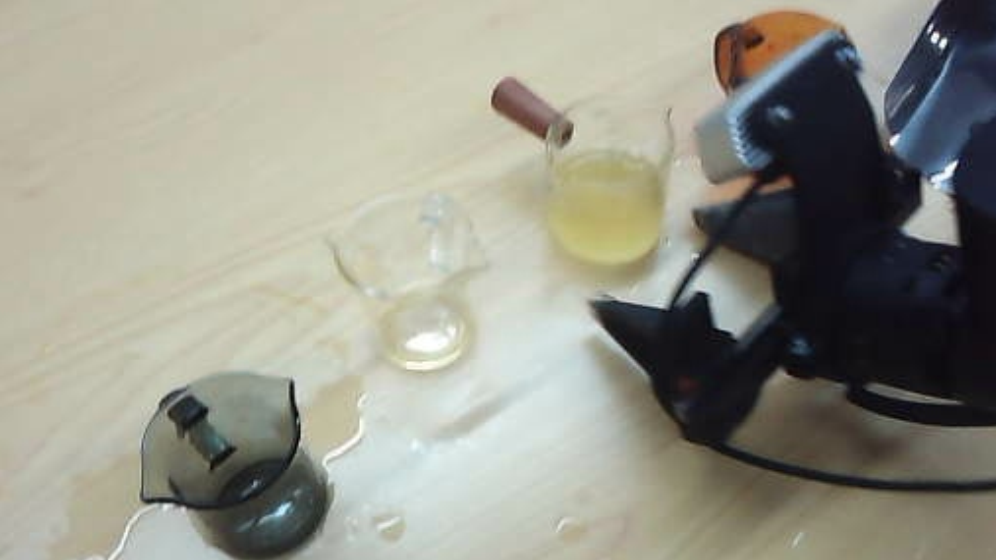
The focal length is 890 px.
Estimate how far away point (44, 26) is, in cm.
57.1
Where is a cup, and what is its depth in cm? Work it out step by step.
Position in the image: (407, 250)
Opposite edges: (367, 304), (480, 248)
Size in the image = √((480 - 367)² + (304 - 248)²) = 126 px
Actual size ≈ 6.5 cm
Distance from the camera = focal length · actual size / size in the image = 890 · 6.5 / 126 = 45.9 cm
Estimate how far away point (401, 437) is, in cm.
40.2
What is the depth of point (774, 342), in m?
0.35
